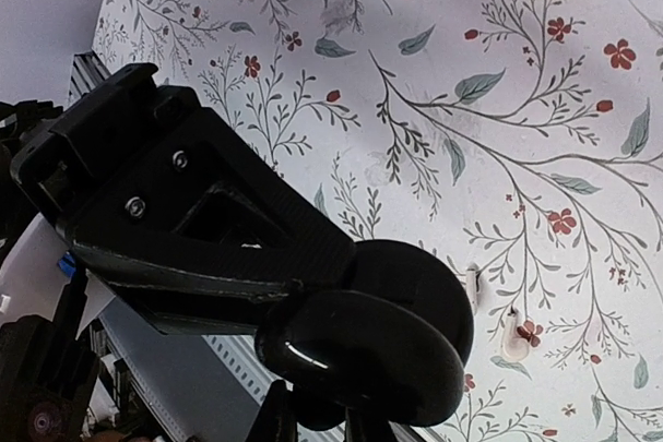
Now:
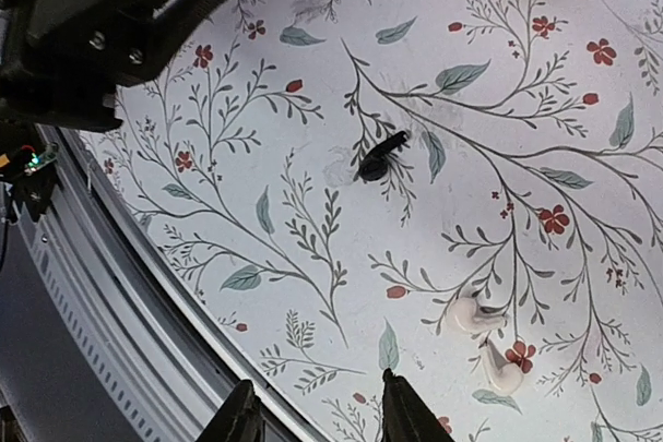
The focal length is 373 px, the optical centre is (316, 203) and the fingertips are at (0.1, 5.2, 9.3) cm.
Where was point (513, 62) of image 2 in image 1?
[528, 70]
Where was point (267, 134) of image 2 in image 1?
[315, 140]
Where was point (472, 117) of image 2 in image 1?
[488, 125]
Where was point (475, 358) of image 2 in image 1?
[492, 330]
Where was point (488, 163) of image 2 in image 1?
[503, 168]
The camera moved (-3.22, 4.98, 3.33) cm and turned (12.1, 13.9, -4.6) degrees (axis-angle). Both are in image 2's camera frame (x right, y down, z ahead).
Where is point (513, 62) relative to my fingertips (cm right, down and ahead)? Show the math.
Match in image 1: (528, 70)
Lens distortion: large, but it mostly cancels out here
Without the rotation = (528, 70) rotated by (-12.1, -13.9, 4.6) degrees = (420, 174)
Parallax in y = 174 - 62 = 112 px
Pixels from centre = 174 - 203 = -29 px
Depth = (focal length * move down - pixels from centre * move ahead) / parallax = (373 * 4.98 - (-29) * 3.33) / 112 = (1857.54 - (-96.57)) / 112 = 1954.11 / 112 = 17.4 cm
Right of the camera: about 10.7 cm
Down from the camera: about -7.7 cm
Offset = (right, down, depth) - fingertips = (10.7, -7.7, 17.4) - (0.1, 5.2, 9.3) = (10.6, -12.9, 8.1) cm
Between the fingers? no
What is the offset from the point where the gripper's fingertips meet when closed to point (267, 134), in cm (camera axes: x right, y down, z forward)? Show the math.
Match in image 1: (315, 140)
Lens distortion: small
Without the rotation = (315, 140) rotated by (-12.1, -13.9, 4.6) degrees = (225, 215)
Parallax in y = 215 - 134 = 81 px
Pixels from centre = 215 - 203 = 12 px
Depth = (focal length * move down - pixels from centre * move ahead) / parallax = (373 * 4.98 - 12 * 3.33) / 81 = (1857.54 - 39.96) / 81 = 1817.58 / 81 = 22.4 cm
Right of the camera = (x - centre x) * depth / focal length = (267 - 316) * 22.4 / 373 = -2.9 cm
Down from the camera = (y - centre y) * depth / focal length = (134 - 203) * 22.4 / 373 = -4.1 cm
Offset = (right, down, depth) - fingertips = (-2.9, -4.1, 22.4) - (0.1, 5.2, 9.3) = (-3.0, -9.3, 13.1) cm
Between the fingers? no
